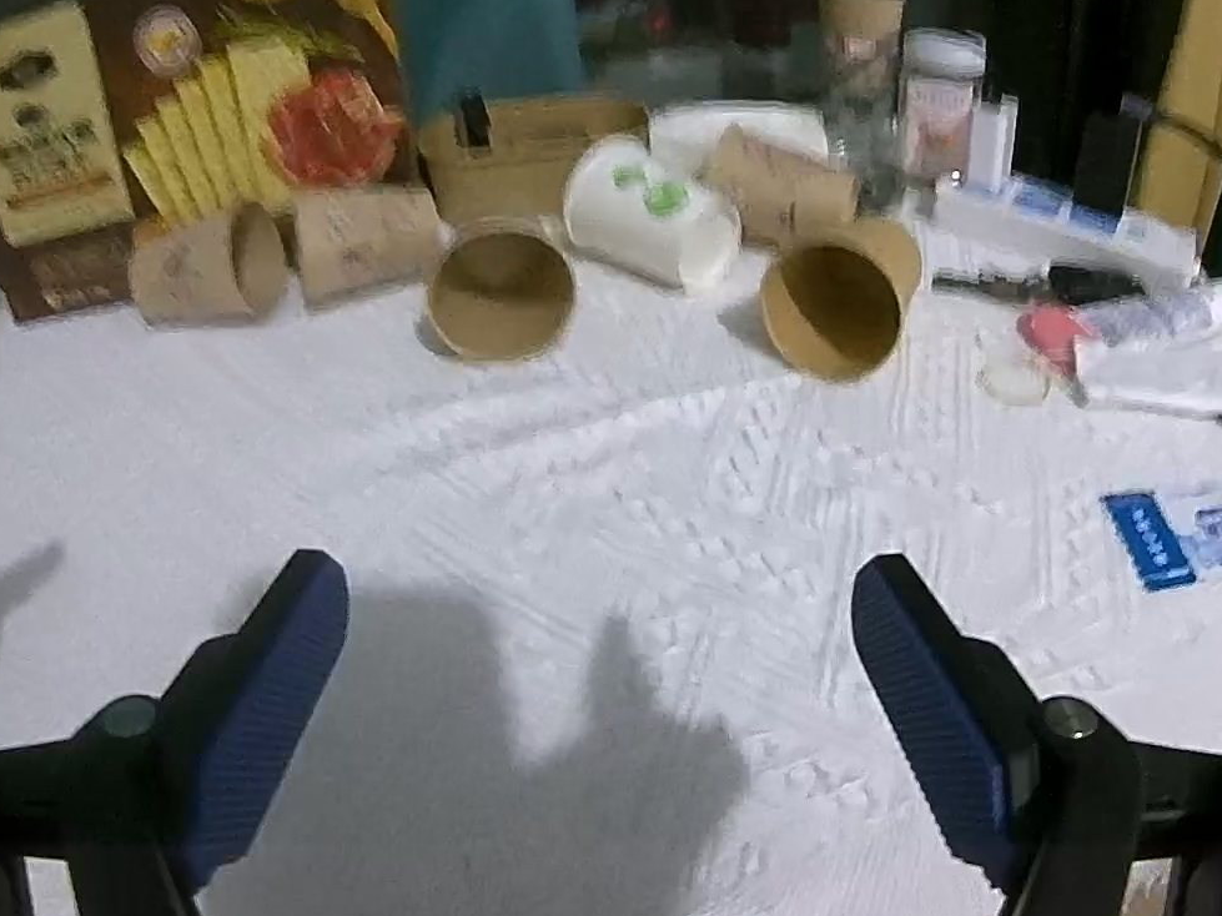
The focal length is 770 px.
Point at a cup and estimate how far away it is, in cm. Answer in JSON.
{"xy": [642, 216], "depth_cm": 40.8}
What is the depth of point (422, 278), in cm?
46.3
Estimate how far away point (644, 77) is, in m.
0.972
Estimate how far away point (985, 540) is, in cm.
26.1
